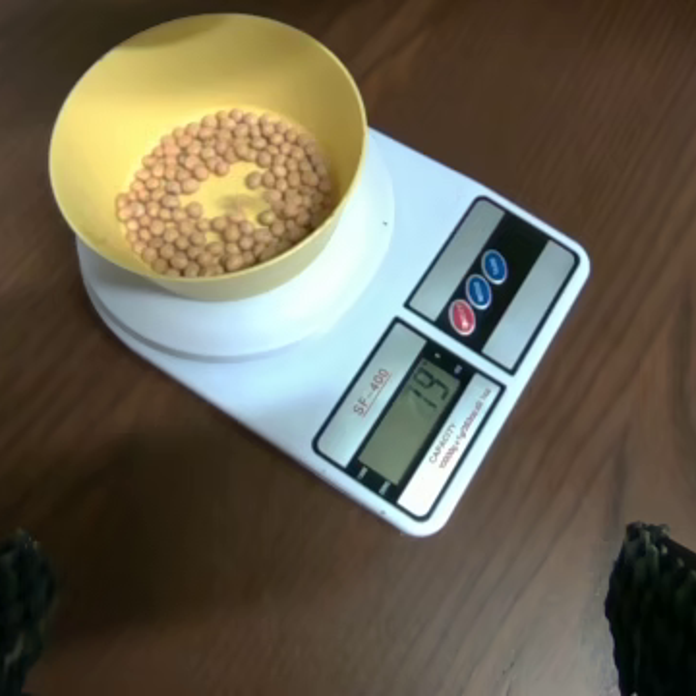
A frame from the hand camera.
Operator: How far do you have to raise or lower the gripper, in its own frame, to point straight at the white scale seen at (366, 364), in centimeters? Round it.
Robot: 5 cm down
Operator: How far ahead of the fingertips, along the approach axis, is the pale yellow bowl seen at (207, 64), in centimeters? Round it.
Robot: about 22 cm
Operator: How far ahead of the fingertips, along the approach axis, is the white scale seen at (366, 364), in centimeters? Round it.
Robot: about 16 cm
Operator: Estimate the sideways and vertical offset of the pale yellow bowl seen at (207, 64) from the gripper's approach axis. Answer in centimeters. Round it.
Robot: 5 cm to the left, 6 cm up
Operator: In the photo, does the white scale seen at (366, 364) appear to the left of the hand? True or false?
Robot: false
